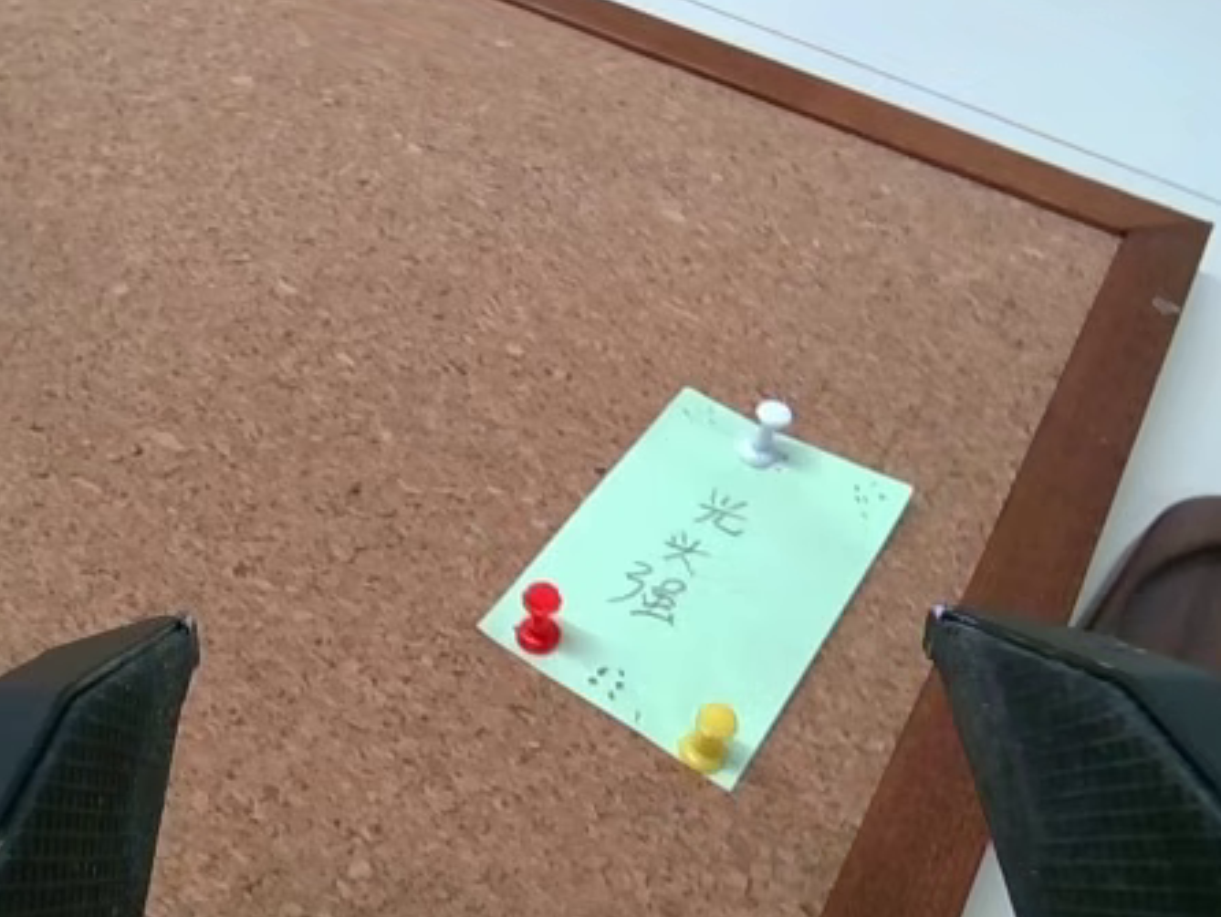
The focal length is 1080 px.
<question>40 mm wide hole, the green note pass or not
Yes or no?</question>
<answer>no</answer>
